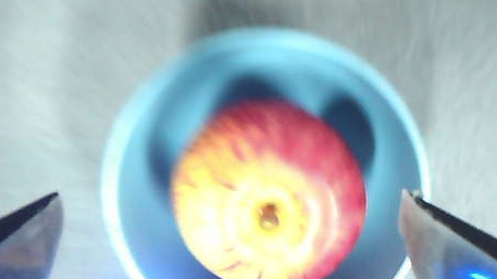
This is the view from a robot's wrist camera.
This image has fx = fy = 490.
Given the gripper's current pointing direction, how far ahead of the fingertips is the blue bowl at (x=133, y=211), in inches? 2.3 in
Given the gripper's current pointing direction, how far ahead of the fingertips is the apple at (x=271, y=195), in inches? 1.6 in
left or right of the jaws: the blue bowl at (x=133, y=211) left
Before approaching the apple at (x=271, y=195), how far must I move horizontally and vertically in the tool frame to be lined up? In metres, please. right 0.012 m, down 0.022 m
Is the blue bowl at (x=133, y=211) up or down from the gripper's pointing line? down
